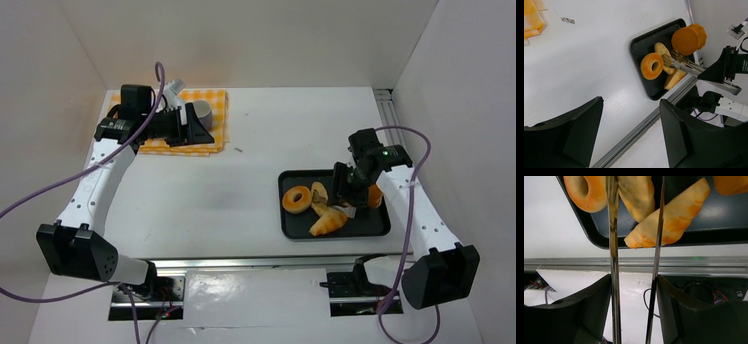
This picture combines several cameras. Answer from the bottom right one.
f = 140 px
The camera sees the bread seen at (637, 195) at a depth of 19.0 cm.
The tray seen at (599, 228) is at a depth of 29.3 cm.
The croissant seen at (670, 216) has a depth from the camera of 17.2 cm.
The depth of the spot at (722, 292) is 31.6 cm.
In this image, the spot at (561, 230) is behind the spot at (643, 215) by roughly 12.2 cm.
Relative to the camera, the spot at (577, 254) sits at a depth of 37.2 cm.
